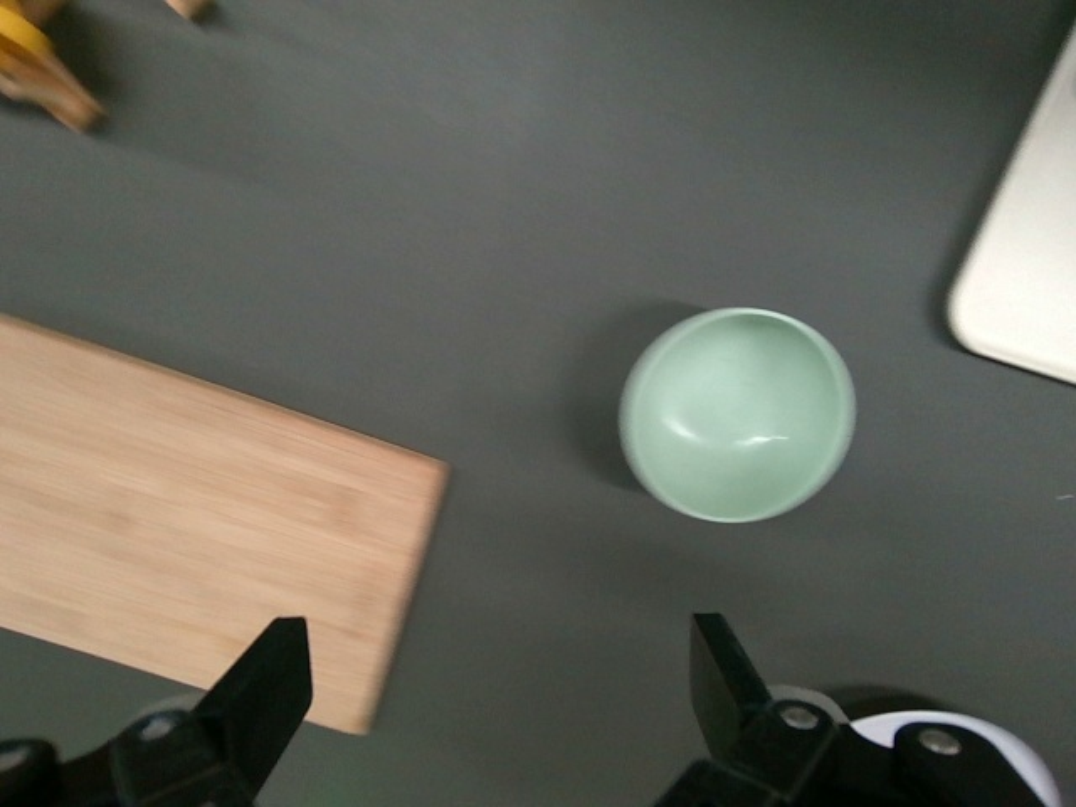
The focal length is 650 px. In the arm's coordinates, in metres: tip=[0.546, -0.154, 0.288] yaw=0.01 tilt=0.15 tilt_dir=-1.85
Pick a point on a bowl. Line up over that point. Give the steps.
Bowl: pixel (737, 404)
Going straight down, the gripper lands at: (545, 401)
Error right in the picture ≈ 0.130 m
Error up in the picture ≈ -0.002 m
Picture right, in the arm's axes = (cos(yaw), sin(yaw)) = (cos(0.01), sin(0.01)) = (1.000, 0.010)
Picture up, in the arm's axes = (-sin(yaw), cos(yaw)) = (-0.010, 1.000)
Move = error right × picture right + error up × picture up = 0.130 × (1.000, 0.010) + (-0.002) × (-0.010, 1.000) = (0.130, -0.001) m
Target = tip + move = (0.546, -0.154) + (0.130, -0.001) = (0.676, -0.155) m
Distance to move = √(0.130² + (-0.001)²) = 0.130 m
Lined up to begin with (within 0.02 m)? 0.130 ≥ 0.02, so no
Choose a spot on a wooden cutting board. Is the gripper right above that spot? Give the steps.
Wooden cutting board: pixel (180, 511)
Going straight down, the gripper lands at: (545, 401)
Error right in the picture ≈ -0.264 m
Error up in the picture ≈ -0.073 m
Picture right, in the arm's axes = (cos(yaw), sin(yaw)) = (cos(0.01), sin(0.01)) = (1.000, 0.010)
Picture up, in the arm's axes = (-sin(yaw), cos(yaw)) = (-0.010, 1.000)
Move = error right × picture right + error up × picture up = -0.264 × (1.000, 0.010) + (-0.073) × (-0.010, 1.000) = (-0.263, -0.076) m
Target = tip + move = (0.546, -0.154) + (-0.263, -0.076) = (0.283, -0.230) m
Distance to move = √((-0.263)² + (-0.076)²) = 0.274 m
Lined up (within 0.02 m)? 0.274 ≥ 0.02, so no
